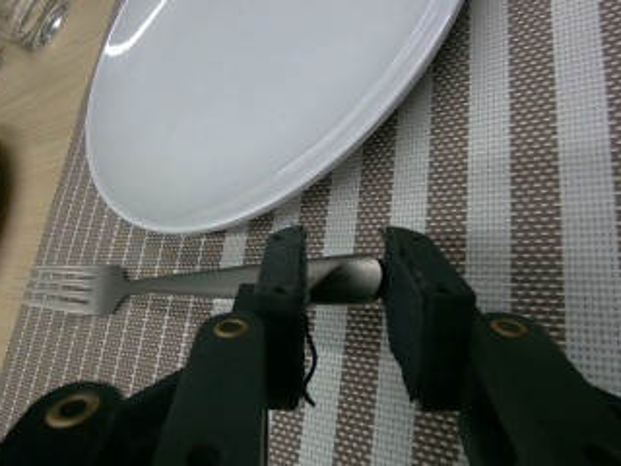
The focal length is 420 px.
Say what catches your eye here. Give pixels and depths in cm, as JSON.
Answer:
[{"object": "fork", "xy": [189, 282], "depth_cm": 14.8}]

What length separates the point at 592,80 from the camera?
111 millimetres

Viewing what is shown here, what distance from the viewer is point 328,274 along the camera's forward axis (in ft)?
0.31

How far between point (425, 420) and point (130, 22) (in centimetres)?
24.8

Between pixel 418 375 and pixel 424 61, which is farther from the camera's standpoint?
pixel 424 61

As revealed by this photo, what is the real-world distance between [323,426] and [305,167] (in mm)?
76

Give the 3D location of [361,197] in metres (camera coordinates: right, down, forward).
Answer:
(0.017, -0.012, 0.138)

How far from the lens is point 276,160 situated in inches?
5.90

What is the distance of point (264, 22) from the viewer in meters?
0.18

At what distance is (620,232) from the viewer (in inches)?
3.85

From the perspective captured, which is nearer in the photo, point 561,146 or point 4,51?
point 561,146

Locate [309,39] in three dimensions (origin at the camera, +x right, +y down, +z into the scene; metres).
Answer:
(0.000, -0.076, 0.164)

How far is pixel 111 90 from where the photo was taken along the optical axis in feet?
0.74

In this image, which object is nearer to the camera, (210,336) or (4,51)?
(210,336)

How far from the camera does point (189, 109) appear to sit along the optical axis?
0.642 feet

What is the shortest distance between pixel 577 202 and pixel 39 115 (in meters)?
0.34

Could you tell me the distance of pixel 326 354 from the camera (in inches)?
5.04

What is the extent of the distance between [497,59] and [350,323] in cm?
9.2
